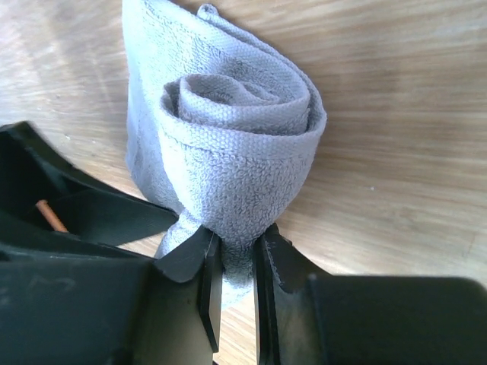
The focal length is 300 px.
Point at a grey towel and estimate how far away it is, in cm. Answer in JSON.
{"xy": [227, 121], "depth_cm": 9.4}
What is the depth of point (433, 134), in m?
0.098
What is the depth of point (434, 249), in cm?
11.5
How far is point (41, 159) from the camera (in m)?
0.182
